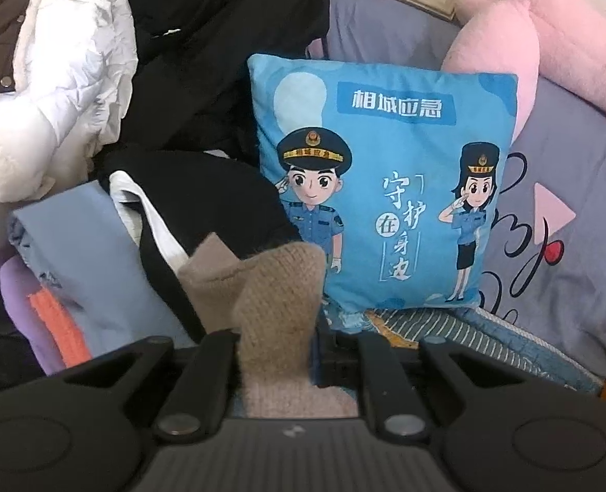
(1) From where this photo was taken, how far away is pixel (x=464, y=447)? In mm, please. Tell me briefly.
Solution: The range from the camera to pixel (x=464, y=447) is 52 mm.
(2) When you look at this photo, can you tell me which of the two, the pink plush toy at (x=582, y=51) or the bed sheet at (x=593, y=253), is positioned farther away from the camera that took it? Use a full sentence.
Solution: In this photo, of the pink plush toy at (x=582, y=51) and the bed sheet at (x=593, y=253), the more distant one is the bed sheet.
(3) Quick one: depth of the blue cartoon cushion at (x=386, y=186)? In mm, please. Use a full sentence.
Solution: The camera sees the blue cartoon cushion at (x=386, y=186) at a depth of 515 mm.
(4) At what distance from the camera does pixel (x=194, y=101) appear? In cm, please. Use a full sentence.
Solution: From the viewpoint of this photo, pixel (x=194, y=101) is 47.8 cm away.
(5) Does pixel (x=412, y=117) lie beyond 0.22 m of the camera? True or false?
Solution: true
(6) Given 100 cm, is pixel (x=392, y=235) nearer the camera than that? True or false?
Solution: true
